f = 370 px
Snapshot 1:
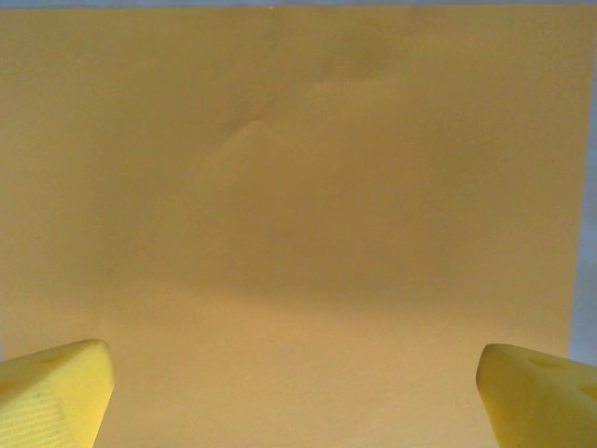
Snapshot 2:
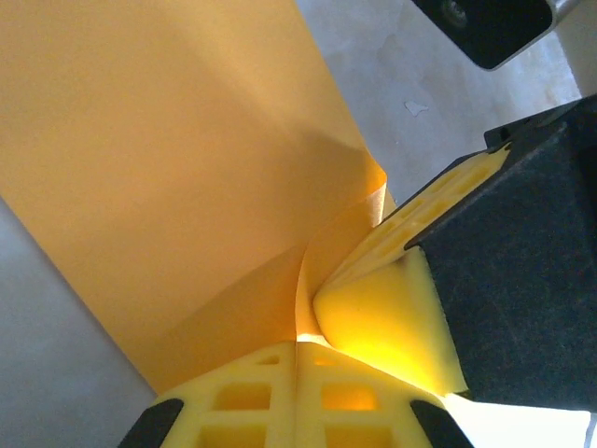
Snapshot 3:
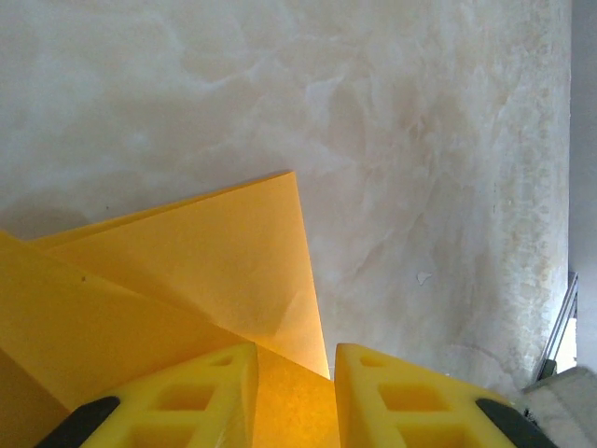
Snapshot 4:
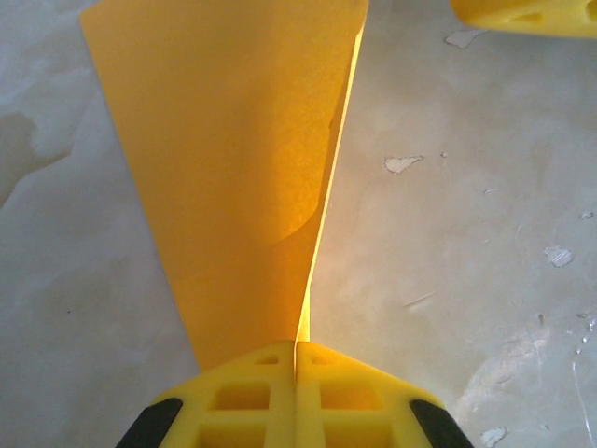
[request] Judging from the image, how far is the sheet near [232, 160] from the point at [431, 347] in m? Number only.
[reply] 0.080
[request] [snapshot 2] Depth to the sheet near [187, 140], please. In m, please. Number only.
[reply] 0.090
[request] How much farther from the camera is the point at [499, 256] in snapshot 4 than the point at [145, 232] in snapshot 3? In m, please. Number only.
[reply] 0.032
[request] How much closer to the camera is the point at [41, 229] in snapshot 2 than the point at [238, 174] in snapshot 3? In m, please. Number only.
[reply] 0.024
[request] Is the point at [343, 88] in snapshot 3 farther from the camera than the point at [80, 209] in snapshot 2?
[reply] yes
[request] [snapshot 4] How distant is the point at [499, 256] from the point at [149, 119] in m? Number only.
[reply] 0.117
